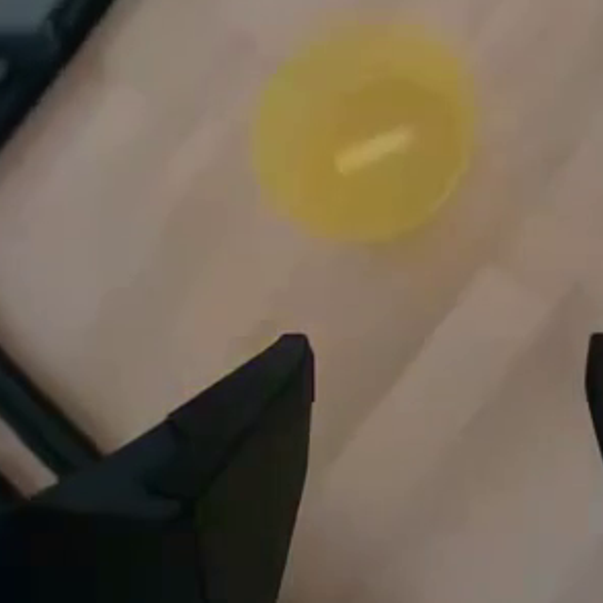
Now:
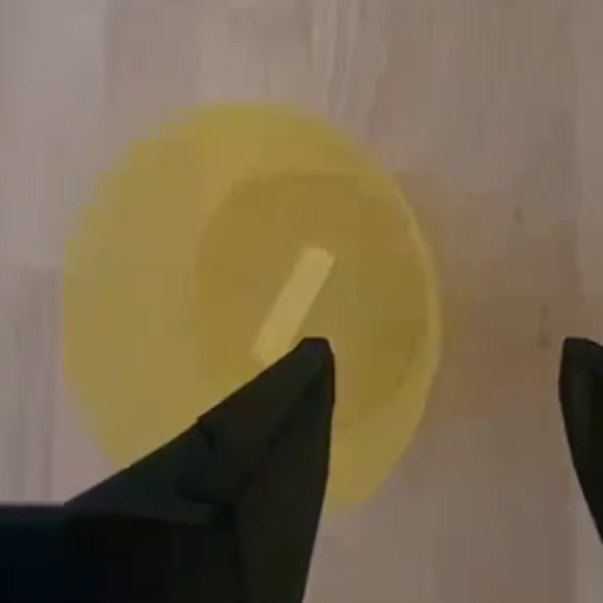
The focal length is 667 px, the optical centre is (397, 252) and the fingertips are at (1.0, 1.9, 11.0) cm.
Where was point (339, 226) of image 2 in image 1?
[424, 122]
